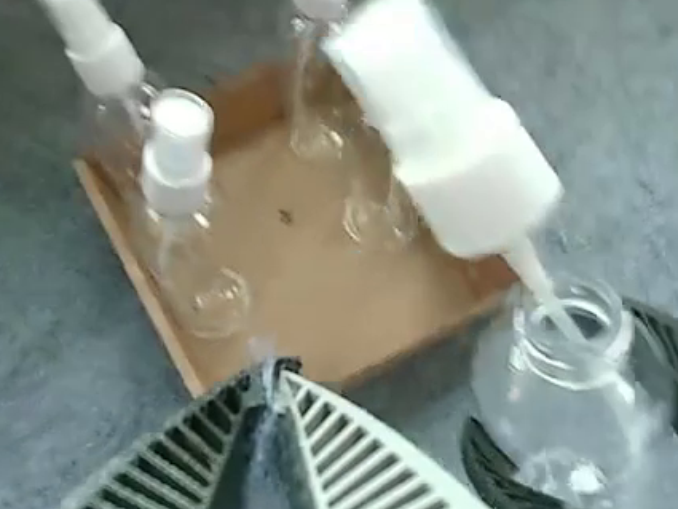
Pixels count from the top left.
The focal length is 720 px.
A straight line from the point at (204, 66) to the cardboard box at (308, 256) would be 132 mm long.
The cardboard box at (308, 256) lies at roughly 362 mm from the camera.
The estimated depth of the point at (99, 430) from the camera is 324 mm.
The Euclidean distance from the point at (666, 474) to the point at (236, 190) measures 242 mm.
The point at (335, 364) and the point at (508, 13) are 232 mm apart.
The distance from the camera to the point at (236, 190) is 376 mm.
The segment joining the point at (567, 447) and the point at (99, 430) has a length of 236 mm.
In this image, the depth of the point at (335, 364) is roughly 339 mm.
